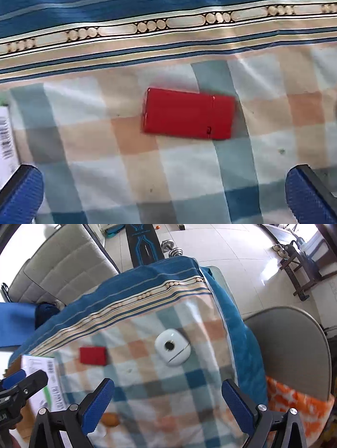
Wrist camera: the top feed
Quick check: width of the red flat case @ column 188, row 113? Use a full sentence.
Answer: To fit around the red flat case @ column 188, row 113, the fingers should spread 3.6 cm.
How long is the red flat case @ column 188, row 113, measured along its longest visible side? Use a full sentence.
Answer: The estimate for the length of the red flat case @ column 188, row 113 is 7.1 cm.
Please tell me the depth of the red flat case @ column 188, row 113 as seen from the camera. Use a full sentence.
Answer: The camera is separated from the red flat case @ column 188, row 113 by 22.0 cm.
